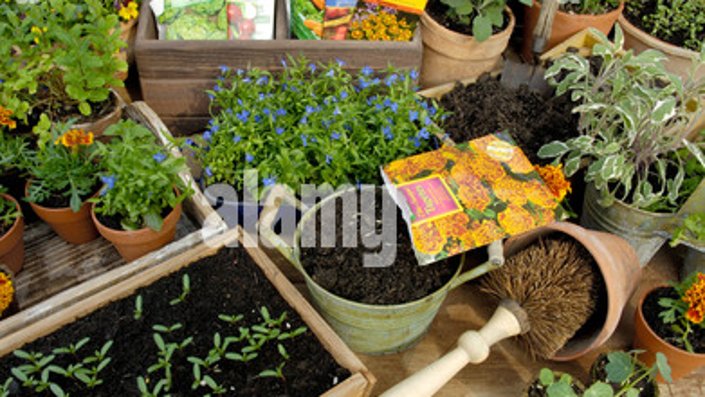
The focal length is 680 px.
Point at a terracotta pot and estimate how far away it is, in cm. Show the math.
Position in the image: (610, 269)
Edges: (576, 224), (610, 336)
Size in the image = sqrt((610 - 576)^2 + (336 - 224)^2) = 117 px
Real size ≈ 10.5 cm
Depth = focal length * real size / size in the image = 680 * 10.5 / 117 = 61.0 cm
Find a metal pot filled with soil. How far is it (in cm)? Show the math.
Position in the image: (370, 269)
Edges: (269, 204), (433, 318)
Size in the image = sqrt((433 - 269)^2 + (318 - 204)^2) = 200 px
Real size ≈ 18.0 cm
Depth = focal length * real size / size in the image = 680 * 18.0 / 200 = 61.2 cm
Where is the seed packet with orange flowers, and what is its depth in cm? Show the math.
Position in the image: (469, 195)
Edges: (395, 201), (550, 190)
Size in the image = sqrt((550 - 395)^2 + (201 - 190)^2) = 155 px
Real size ≈ 14.1 cm
Depth = focal length * real size / size in the image = 680 * 14.1 / 155 = 61.9 cm
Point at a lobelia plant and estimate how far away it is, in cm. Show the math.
Position in the image: (311, 127)
Edges: (183, 139), (439, 114)
Size in the image = sqrt((439 - 183)^2 + (139 - 114)^2) = 257 px
Real size ≈ 25.5 cm
Depth = focal length * real size / size in the image = 680 * 25.5 / 257 = 67.5 cm
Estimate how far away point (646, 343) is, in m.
0.618
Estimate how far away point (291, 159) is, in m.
0.656
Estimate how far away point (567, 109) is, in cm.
75.7
